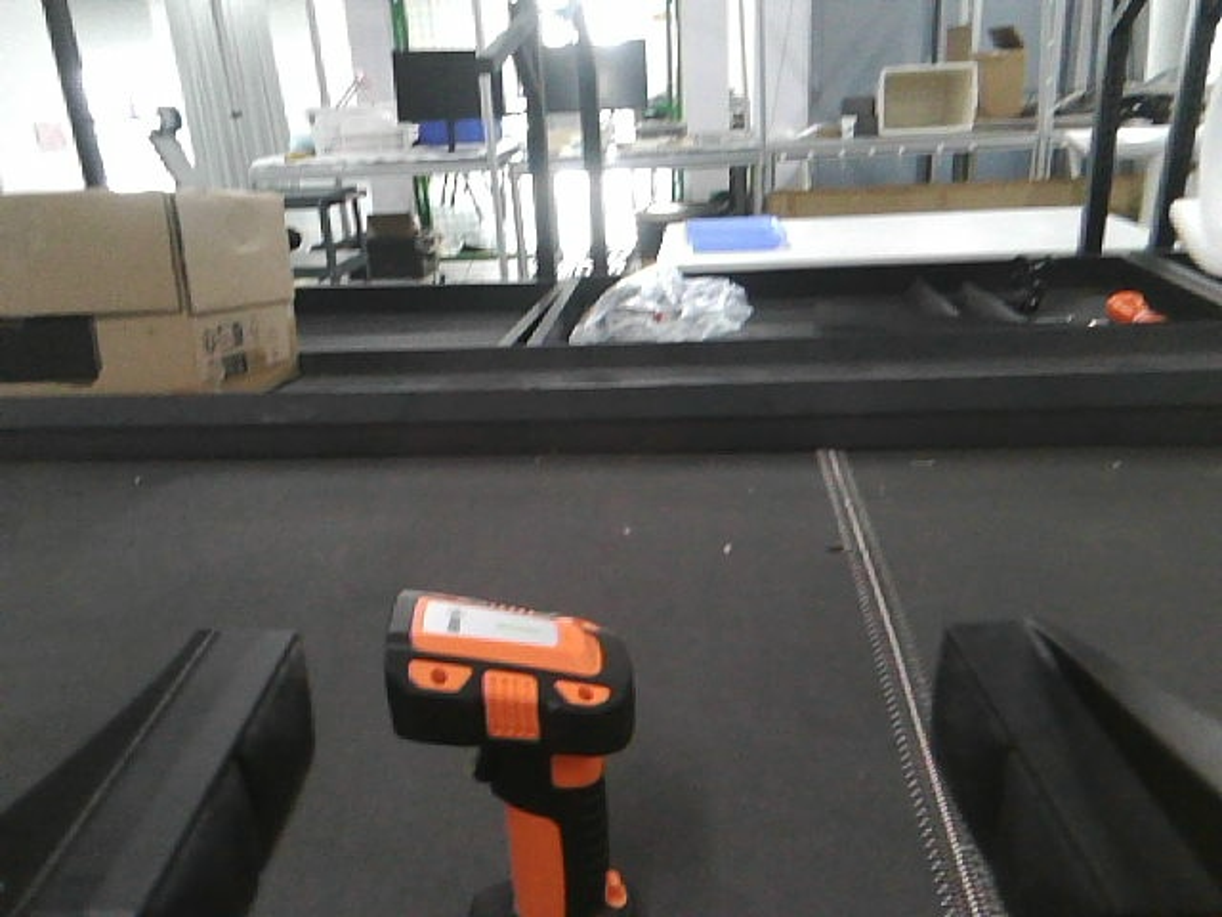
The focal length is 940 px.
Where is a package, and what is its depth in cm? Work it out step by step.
Location: (655, 306)
Edge pixels: (593, 305), (746, 302)
Apparent span = √((746 - 593)² + (305 - 302)²) = 153 px
True span ≈ 29.5 cm
Distance = focal length × true span / apparent span = 940 × 29.5 / 153 = 181.2 cm
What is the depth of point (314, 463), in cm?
105.1
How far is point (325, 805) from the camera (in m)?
0.552
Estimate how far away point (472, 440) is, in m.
1.031
